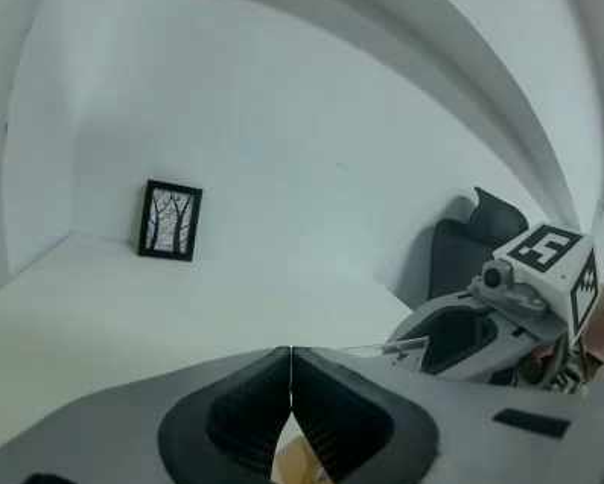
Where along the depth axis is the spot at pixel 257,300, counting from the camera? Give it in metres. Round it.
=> approximately 0.41 metres
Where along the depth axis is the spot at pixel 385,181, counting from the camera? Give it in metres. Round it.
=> approximately 0.60 metres
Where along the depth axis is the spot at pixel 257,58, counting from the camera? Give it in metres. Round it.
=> approximately 0.39 metres
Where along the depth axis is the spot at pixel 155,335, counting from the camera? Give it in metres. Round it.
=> approximately 0.25 metres
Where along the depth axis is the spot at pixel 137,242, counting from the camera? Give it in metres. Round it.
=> approximately 0.39 metres
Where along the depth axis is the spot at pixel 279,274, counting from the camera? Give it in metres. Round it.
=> approximately 0.53 metres
